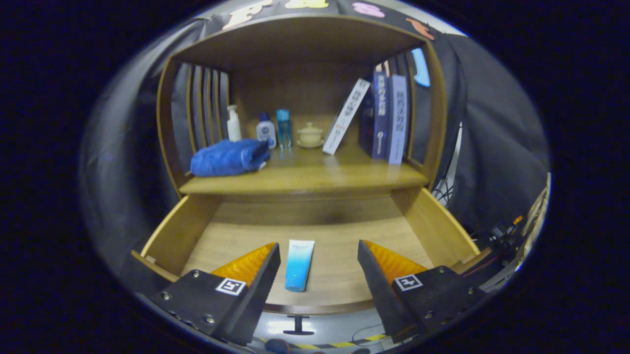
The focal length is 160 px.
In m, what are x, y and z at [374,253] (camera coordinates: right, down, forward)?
(0.045, 0.067, 0.117)

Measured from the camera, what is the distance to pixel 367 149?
424mm

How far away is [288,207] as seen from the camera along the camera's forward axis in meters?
0.39

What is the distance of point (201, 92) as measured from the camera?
26.8cm

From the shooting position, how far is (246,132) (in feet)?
1.70

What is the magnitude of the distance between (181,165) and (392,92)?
19.96 inches

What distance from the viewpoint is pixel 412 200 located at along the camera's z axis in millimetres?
313

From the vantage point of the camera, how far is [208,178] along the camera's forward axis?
29.7 centimetres

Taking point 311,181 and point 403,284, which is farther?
point 311,181

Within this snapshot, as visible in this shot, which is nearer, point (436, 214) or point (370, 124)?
point (436, 214)

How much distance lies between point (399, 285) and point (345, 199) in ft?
1.17

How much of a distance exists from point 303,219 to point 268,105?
0.44m

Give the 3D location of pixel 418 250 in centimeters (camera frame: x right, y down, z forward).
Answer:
(19.5, 15.1, 24.8)

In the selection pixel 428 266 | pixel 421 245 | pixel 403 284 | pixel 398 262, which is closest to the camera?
pixel 403 284

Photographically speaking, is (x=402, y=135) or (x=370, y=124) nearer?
(x=402, y=135)

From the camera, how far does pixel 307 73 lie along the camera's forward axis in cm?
42.8

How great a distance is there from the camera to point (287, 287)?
0.597ft

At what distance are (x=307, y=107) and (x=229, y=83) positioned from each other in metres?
0.32

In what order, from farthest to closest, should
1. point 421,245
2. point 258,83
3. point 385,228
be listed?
point 258,83, point 385,228, point 421,245

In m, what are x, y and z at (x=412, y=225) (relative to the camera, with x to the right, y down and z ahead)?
(0.205, 0.107, 0.305)

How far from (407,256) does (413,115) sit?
34.5cm

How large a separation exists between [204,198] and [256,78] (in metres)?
0.48

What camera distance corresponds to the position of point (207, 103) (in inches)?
12.45
